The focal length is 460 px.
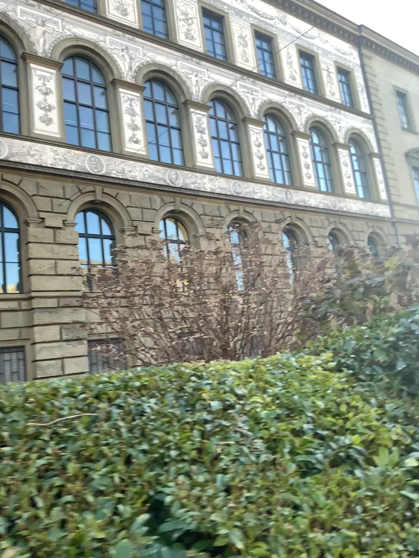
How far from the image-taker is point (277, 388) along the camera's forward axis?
2008 millimetres

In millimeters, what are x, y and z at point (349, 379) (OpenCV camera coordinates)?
(694, 525, 2279)

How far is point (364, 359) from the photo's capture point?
244cm

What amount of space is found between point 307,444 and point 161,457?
539 mm

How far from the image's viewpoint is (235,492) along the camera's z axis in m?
1.28

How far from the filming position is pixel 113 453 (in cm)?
137

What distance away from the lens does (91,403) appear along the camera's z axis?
1.65 m

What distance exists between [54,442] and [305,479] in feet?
2.50

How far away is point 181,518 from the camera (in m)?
1.16

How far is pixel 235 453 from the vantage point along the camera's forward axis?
1.48m

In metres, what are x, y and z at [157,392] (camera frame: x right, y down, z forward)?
(-0.20, 0.47, 1.83)

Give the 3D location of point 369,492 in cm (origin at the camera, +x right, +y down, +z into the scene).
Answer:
(49, 68, 142)

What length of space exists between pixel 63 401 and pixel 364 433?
1129 millimetres

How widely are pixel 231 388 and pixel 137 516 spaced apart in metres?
0.86

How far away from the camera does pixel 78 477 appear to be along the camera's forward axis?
1232 millimetres

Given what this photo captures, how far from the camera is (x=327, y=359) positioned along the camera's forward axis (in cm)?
249
